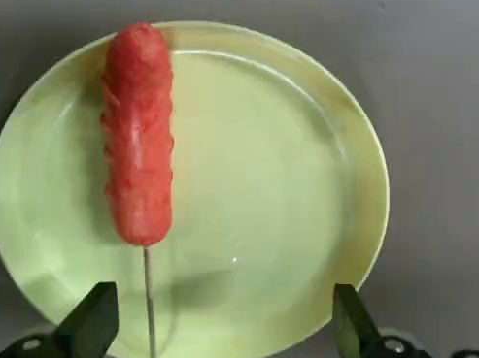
Which side of the image centre is crowded by the sausage, right or left?
1. left
2. right
Answer:
1. left
If you push the sausage toward the centre of the photo, on which side of it are you, left or right?
1. left
2. right
Answer:
1. left
